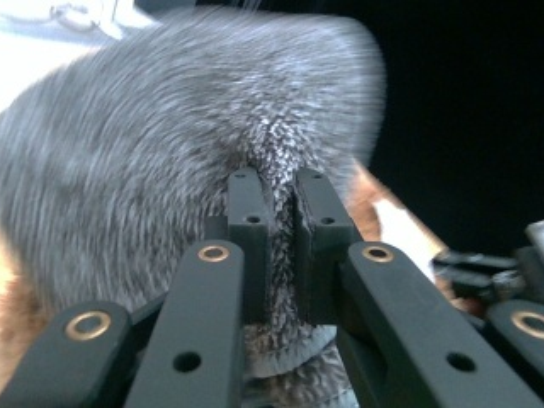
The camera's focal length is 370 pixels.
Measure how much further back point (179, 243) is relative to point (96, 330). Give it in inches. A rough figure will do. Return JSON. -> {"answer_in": 2}
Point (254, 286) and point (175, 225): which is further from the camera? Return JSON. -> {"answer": "point (175, 225)"}
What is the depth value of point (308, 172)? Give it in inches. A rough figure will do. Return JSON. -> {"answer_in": 4}
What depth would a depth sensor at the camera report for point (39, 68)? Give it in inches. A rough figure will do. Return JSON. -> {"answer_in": 15}
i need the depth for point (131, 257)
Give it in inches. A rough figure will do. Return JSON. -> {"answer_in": 5}
